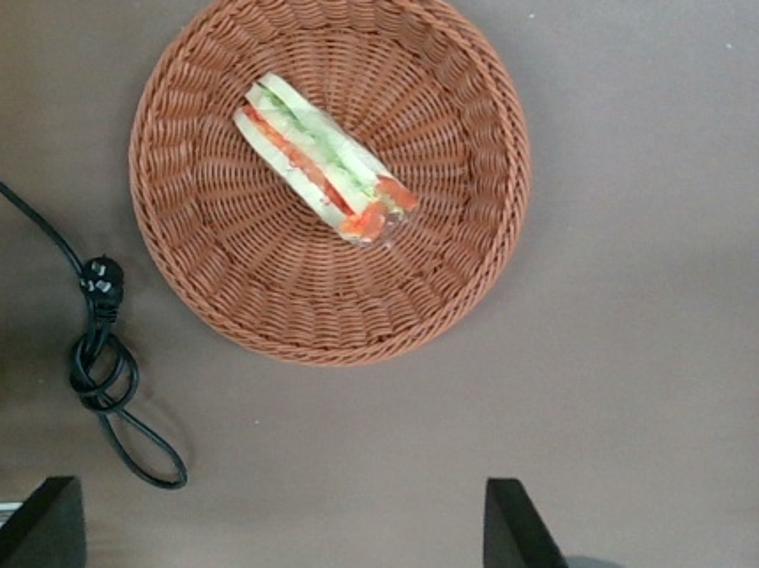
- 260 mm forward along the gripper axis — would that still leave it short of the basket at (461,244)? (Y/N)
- Y
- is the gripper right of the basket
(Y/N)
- N
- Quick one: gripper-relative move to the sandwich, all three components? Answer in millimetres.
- Right: 1 mm, up: 76 mm, forward: 307 mm
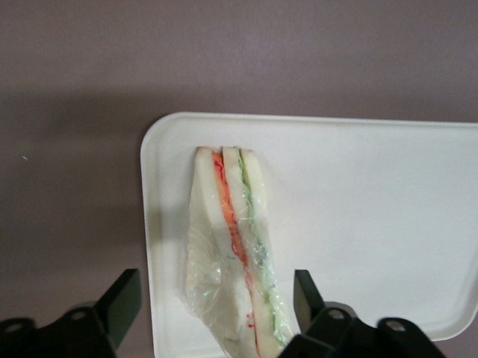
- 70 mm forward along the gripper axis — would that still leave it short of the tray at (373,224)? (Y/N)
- Y
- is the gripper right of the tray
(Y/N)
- N
